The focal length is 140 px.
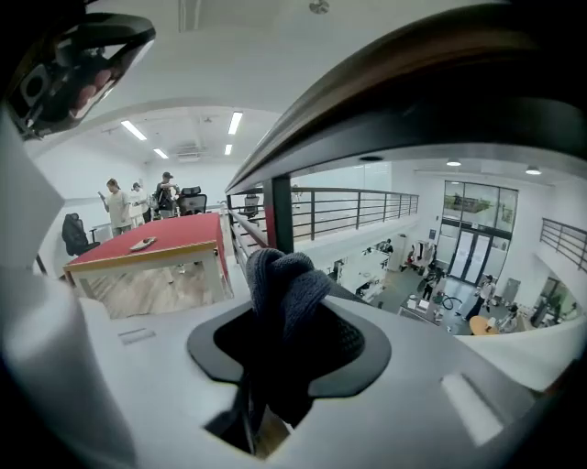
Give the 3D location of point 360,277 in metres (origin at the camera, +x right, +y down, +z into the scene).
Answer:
(1.696, 1.117, 3.168)

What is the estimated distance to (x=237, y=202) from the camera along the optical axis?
657.6 centimetres

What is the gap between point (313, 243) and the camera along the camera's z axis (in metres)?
2.113

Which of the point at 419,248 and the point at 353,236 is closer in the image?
the point at 353,236

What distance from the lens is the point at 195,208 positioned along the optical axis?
1.990m

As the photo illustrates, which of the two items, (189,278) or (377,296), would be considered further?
(377,296)

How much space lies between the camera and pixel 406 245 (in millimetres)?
5358

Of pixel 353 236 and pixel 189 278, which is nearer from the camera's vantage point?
pixel 189 278

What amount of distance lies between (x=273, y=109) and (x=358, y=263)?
125.71 inches

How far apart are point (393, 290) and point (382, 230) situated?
288.7 centimetres

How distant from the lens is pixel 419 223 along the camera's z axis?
15.758 ft

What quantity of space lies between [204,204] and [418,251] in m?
7.538

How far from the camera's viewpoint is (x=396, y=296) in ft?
12.587

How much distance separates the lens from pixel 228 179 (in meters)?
6.007

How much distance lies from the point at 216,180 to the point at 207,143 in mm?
1781

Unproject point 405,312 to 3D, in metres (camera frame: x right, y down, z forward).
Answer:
(2.833, 2.022, 2.613)

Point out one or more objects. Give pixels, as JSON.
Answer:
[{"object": "handrail", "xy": [412, 83]}, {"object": "red table", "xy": [157, 239]}, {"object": "bunched dark grey cloth", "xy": [282, 290]}]

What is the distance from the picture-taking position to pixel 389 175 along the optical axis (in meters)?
3.438
